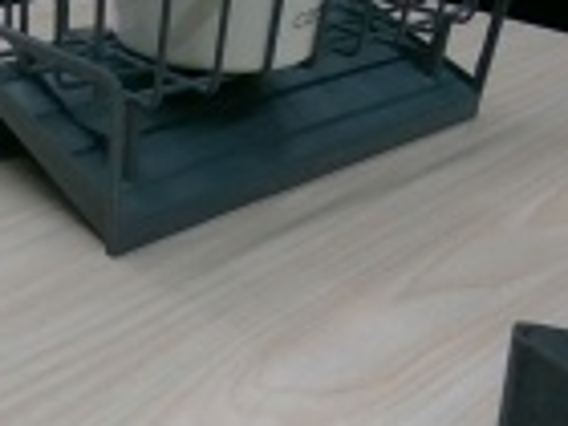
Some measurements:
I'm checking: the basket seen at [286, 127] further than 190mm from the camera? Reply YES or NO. YES
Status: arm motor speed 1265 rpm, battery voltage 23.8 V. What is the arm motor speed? The arm motor speed is 1265 rpm.
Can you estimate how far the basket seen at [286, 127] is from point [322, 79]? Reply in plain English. Measured in 3D, the distance from point [322, 79] to the basket seen at [286, 127] is 51mm.
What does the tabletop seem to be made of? It seems to be made of light wood, or something with a wood-grain finish.
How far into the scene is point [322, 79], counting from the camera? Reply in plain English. Along the camera's viewing axis, point [322, 79] is 419mm out.
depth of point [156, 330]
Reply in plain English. Point [156, 330] is at a depth of 266mm.
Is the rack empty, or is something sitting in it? Something is sitting in it: a pale, rounded item like a cup.
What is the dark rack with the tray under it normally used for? Holding and draining washed dishes
